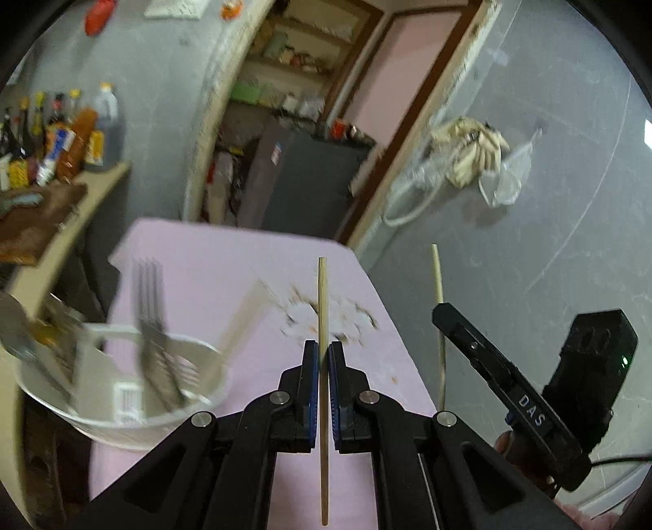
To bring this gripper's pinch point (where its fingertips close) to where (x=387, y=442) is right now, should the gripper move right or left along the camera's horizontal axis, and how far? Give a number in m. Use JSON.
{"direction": "right", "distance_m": 0.018}

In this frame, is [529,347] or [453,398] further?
[453,398]

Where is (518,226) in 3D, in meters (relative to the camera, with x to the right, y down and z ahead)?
(0.605, -0.176, 0.585)

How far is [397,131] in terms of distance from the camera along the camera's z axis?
2.843ft

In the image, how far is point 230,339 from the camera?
0.320m

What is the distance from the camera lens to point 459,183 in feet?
2.406

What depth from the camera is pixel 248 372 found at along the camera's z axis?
0.977 feet

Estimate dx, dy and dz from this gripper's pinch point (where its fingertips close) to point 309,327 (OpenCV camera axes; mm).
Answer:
(-20, 34, 268)

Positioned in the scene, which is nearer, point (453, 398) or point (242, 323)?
point (242, 323)

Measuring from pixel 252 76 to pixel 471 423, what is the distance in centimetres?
240.7

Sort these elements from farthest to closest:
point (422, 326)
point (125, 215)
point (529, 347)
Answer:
point (422, 326) → point (125, 215) → point (529, 347)

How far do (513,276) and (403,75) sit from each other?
49.77 inches

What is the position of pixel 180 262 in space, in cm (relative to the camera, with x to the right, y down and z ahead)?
(-23.3, -3.6, 36.6)

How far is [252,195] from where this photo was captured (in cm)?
143.4

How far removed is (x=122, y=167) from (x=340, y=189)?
3.523 ft

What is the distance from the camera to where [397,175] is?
89.4cm

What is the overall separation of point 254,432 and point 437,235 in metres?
0.959

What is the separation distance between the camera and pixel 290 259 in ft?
1.632

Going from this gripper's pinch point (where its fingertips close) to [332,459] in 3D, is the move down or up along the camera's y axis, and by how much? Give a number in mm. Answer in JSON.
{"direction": "down", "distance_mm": 175}

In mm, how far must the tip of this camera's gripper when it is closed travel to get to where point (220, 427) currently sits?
72

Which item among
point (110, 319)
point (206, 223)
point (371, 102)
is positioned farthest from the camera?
point (206, 223)

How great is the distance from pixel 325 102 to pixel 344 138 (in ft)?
2.434

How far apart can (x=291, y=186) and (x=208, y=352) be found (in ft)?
3.751

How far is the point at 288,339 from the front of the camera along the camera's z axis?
0.364 meters

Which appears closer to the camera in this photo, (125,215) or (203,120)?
(203,120)

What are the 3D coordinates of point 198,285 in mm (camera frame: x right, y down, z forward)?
(-191, 3, 357)

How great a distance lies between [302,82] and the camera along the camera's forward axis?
1.532m
